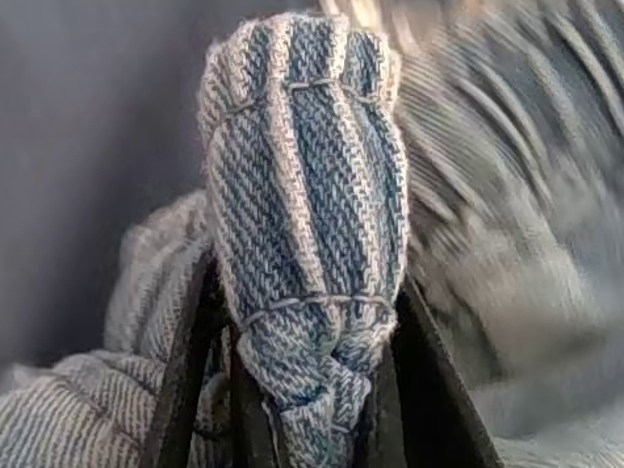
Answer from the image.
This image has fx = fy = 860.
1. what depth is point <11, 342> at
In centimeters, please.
17.7
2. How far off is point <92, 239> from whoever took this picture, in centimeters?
18.6
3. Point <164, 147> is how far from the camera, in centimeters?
19.5
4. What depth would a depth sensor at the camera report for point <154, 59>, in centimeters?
19.6
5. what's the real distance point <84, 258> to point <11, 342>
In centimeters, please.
2.4
